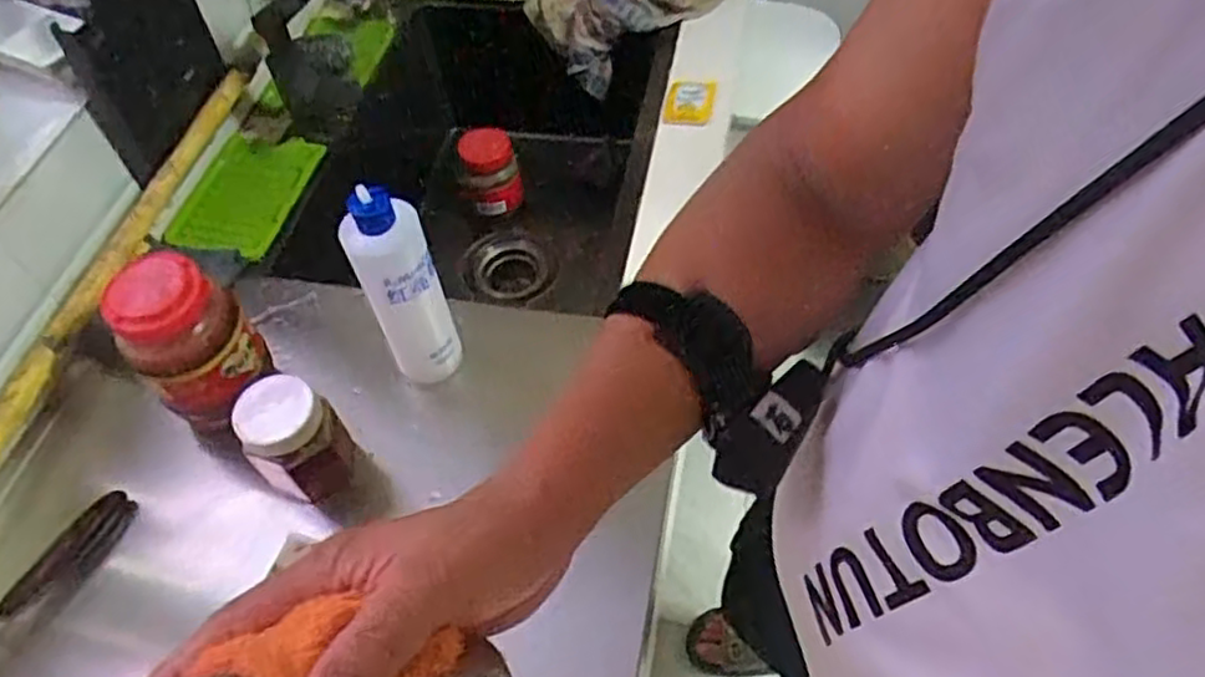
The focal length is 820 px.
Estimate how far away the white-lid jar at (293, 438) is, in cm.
68.5
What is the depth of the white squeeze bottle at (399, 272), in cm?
70.5
